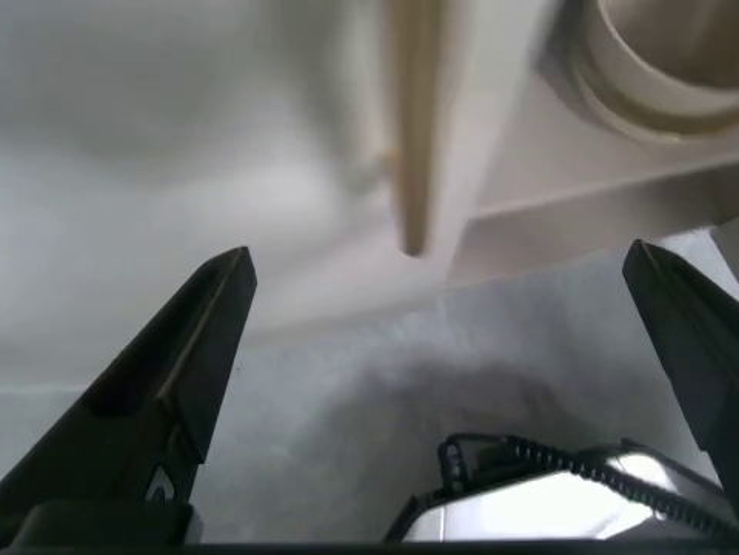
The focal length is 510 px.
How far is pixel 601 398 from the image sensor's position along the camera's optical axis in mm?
712

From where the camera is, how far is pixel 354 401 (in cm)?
73.0

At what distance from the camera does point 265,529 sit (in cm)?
70.8

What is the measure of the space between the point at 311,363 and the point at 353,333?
74mm

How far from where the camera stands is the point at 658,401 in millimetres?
706

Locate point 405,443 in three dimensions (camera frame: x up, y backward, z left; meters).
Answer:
(-0.238, -0.719, -0.052)

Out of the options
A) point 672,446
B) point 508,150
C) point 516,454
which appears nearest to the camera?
point 508,150

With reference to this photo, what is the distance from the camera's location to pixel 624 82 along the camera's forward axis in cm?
33.3

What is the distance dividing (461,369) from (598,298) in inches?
9.19

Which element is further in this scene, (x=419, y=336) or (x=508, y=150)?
(x=419, y=336)

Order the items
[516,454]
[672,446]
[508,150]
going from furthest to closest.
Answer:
1. [672,446]
2. [516,454]
3. [508,150]

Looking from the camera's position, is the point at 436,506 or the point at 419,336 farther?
the point at 419,336

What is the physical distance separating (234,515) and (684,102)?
0.721 meters

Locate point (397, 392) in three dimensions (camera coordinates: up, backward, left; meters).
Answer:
(-0.167, -0.729, -0.042)

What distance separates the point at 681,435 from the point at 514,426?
0.245 m

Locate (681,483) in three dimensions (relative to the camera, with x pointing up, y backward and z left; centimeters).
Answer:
(-19.7, -45.5, -29.8)

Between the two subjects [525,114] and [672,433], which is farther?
[672,433]

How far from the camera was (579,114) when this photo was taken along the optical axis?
1.200 feet

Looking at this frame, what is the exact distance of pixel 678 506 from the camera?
443mm

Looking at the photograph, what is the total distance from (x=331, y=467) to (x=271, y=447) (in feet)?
0.298

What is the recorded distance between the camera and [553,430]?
710mm

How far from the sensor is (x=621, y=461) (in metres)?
0.461

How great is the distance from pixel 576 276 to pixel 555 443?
248 mm
